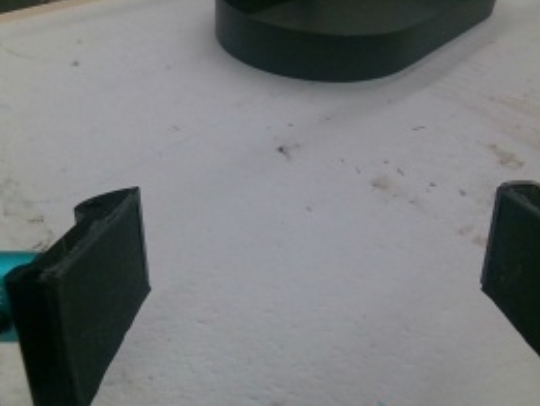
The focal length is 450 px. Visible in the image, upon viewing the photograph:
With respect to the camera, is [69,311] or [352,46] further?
[352,46]

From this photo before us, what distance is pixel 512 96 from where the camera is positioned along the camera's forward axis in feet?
0.93

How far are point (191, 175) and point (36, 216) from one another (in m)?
0.07

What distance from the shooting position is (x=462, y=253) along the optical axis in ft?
0.59

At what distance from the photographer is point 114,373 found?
13.7cm

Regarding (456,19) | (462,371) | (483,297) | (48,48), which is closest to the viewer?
(462,371)

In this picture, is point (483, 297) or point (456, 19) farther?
point (456, 19)

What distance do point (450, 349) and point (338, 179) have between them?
0.09 m

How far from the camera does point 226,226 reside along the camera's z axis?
18.5 centimetres

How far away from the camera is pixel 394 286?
0.544ft

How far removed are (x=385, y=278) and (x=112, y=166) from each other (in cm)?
13.2

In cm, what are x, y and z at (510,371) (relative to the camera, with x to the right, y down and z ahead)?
(7.8, 5.5, 14.3)

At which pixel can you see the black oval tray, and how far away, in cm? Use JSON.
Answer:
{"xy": [354, 23], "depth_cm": 35.9}

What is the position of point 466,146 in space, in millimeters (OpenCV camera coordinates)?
(105, -30, 238)

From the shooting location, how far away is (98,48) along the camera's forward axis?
11.92 inches

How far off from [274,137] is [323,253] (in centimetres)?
8.1

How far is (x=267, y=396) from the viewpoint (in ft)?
0.44

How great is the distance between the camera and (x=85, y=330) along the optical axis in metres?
0.07
